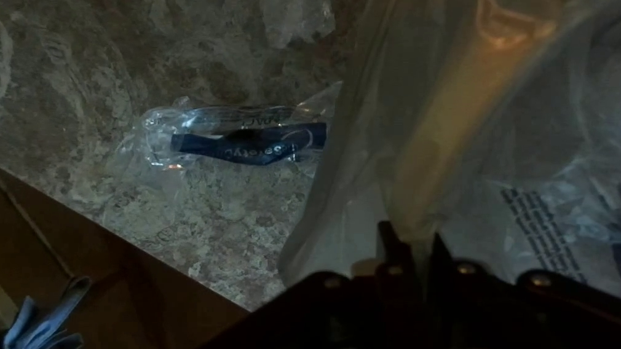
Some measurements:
whats closer to the camera point 70,144 or the bin located at 448,128 bin located at 448,128
does point 519,78 sit further than 200 mm away from the lens
True or false? false
Tell me how far into the scene point 18,67 sits, measured from the camera. (in millimeters) Just the number. 390
What's the camera depth reading for point 5,125? (in millimeters) Just the number. 405
How far is point 538,276 from where the picture was taken? (in millimeters) Just the number. 119
Is it more than 700 mm from the camera to point 244,269? True or false? false
